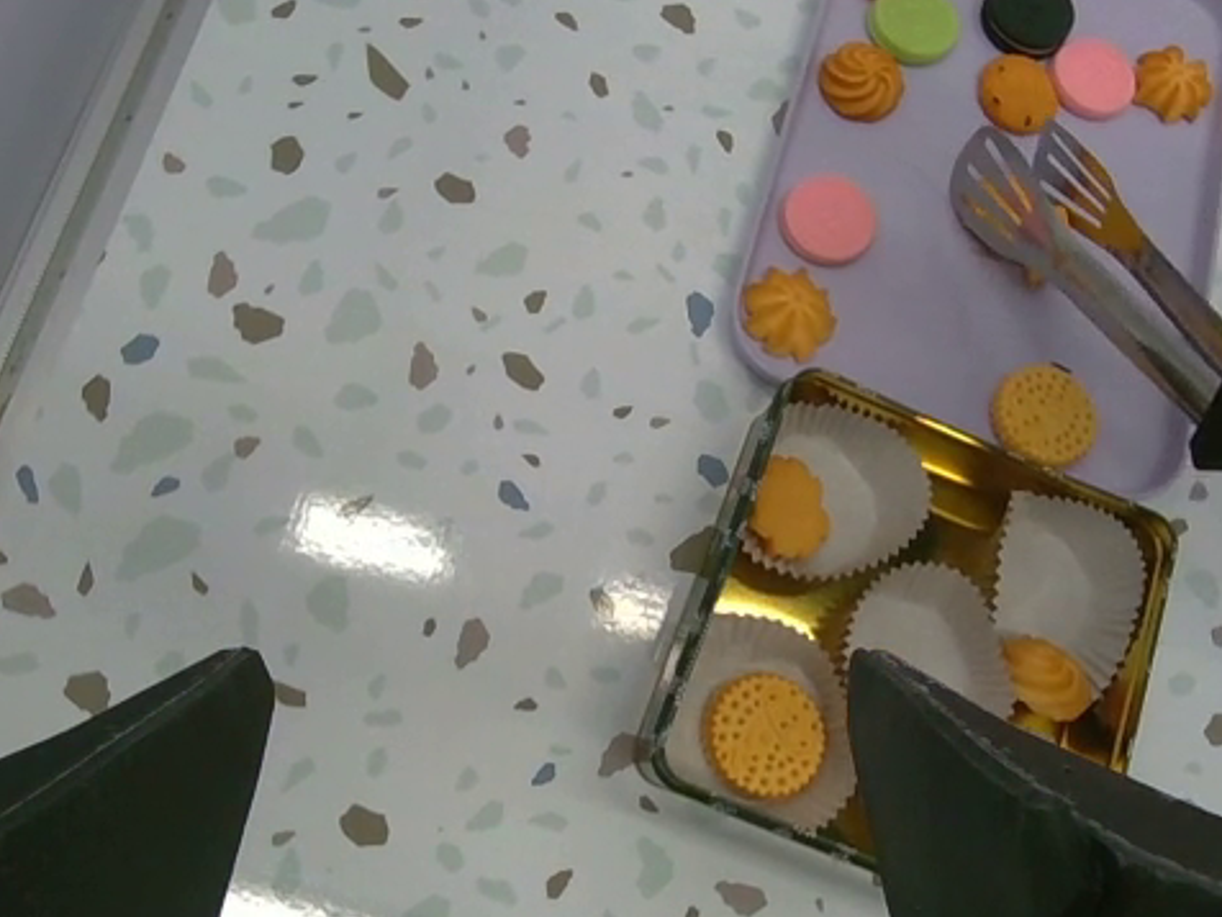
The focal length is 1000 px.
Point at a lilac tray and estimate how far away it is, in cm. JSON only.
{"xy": [938, 322], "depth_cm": 46.2}
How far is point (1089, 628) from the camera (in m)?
0.413
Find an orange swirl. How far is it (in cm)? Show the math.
Pixel: (863, 83)
Opposite edges: (833, 52), (892, 112)
Size in pixels = √((892 − 833)² + (112 − 52)²) = 84 px
True size ≈ 4.1 cm
Depth = focal length × true size ÷ size in pixels = 1000 × 4.1 ÷ 84 = 48.8 cm
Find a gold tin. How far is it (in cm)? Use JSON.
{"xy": [971, 471], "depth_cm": 41.2}
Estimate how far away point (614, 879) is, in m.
0.385
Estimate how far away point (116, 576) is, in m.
0.388
